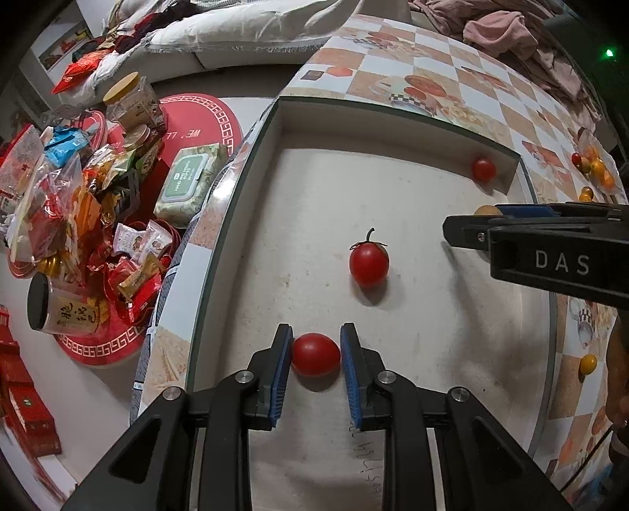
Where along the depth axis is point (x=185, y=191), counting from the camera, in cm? 32.3 centimetres
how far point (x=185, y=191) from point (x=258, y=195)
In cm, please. 24.5 centimetres
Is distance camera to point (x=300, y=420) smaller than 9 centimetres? no
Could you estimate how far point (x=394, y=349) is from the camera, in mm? 126 millimetres
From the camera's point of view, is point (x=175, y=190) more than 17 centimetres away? yes
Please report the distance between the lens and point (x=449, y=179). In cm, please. 16.2 centimetres
